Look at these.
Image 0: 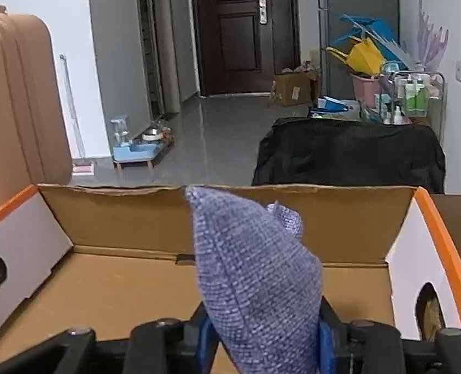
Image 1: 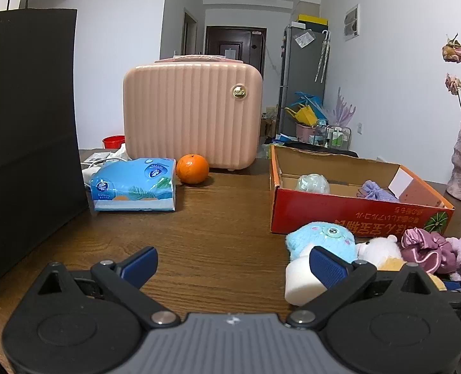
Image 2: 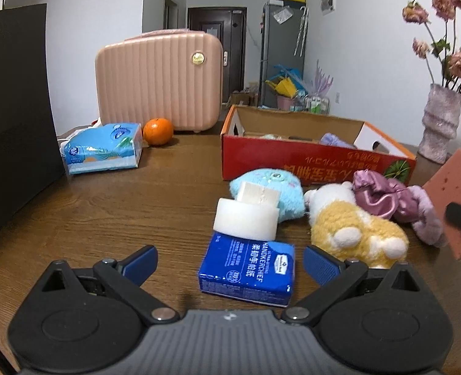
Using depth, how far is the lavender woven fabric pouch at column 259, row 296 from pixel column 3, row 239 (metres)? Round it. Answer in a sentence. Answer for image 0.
It comes to 0.27 metres.
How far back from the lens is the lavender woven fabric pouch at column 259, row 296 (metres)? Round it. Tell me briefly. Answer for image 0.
0.10 metres from the camera.
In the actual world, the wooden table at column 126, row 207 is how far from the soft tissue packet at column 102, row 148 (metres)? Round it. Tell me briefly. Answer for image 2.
About 0.13 metres.
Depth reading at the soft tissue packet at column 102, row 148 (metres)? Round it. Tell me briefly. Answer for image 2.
0.33 metres or so.
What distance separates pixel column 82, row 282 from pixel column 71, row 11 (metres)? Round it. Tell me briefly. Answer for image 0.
2.58 metres or so.
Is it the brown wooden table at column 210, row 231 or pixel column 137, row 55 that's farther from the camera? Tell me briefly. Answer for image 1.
pixel column 137, row 55
